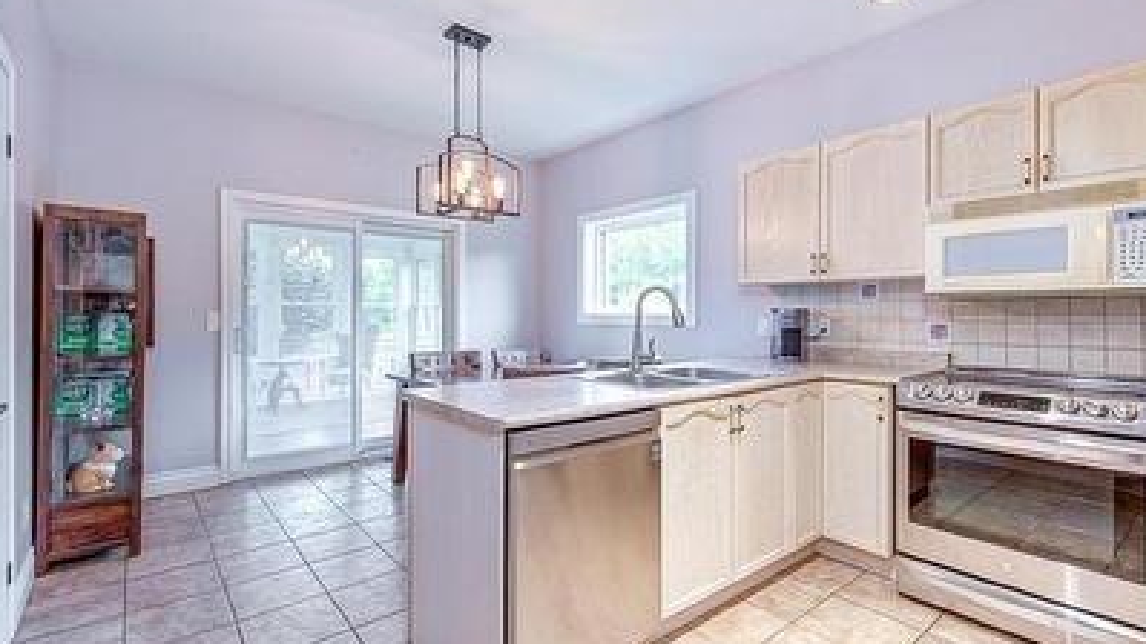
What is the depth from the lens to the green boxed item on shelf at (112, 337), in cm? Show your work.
Edges: (114, 312), (114, 356)
Real size across the line of sight ≈ 21.5 cm
Size in pixels = 356 - 312 = 44 px
Focal length ≈ 550 px
Depth = focal length · real size / size in pixels = 550 · 21.5 / 44 = 268.8 cm
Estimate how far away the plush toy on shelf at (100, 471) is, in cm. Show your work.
Edges: (68, 492), (125, 450)
Real size across the line of sight ≈ 33.7 cm
Size in pixels = √((125 - 68)² + (492 - 450)²) = 71 px
Depth = focal length · real size / size in pixels = 550 · 33.7 / 71 = 261.1 cm
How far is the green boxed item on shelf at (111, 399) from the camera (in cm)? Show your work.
Edges: (114, 376), (114, 421)
Real size across the line of sight ≈ 22.5 cm
Size in pixels = 421 - 376 = 45 px
Depth = focal length · real size / size in pixels = 550 · 22.5 / 45 = 275.0 cm
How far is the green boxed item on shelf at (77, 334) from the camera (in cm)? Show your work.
Edges: (75, 314), (75, 354)
Real size across the line of sight ≈ 19.0 cm
Size in pixels = 354 - 314 = 40 px
Depth = focal length · real size / size in pixels = 550 · 19.0 / 40 = 261.2 cm
